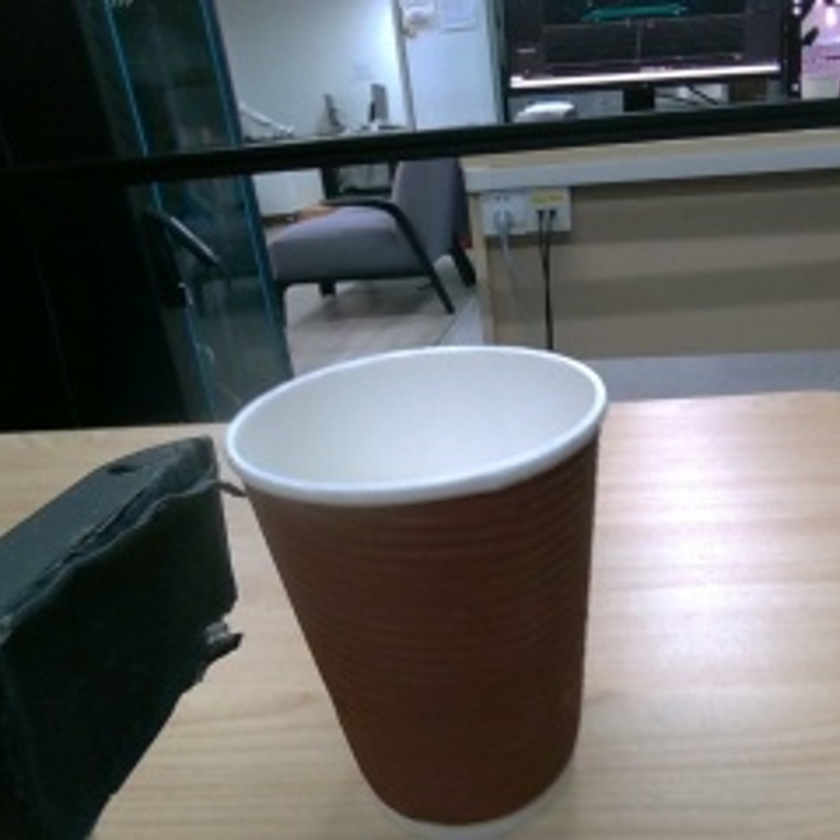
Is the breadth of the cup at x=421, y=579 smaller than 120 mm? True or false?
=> true
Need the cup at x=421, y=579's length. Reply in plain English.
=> Roughly 121 mm at its longest.
